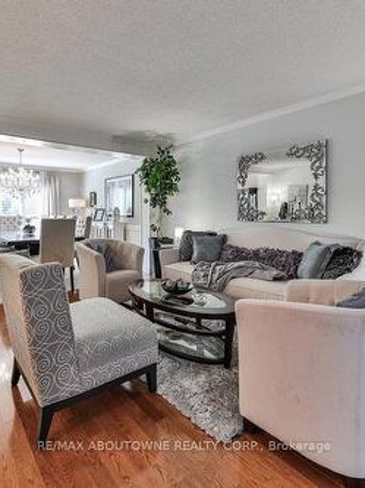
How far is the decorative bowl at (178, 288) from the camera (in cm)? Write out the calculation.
Opposite edges: (161, 287), (192, 287)
Real span ≈ 26.2 cm
Apparent span = 192 − 161 = 31 px
Focal length ≈ 330 px
Distance = focal length × real span / apparent span = 330 × 26.2 / 31 = 278.9 cm
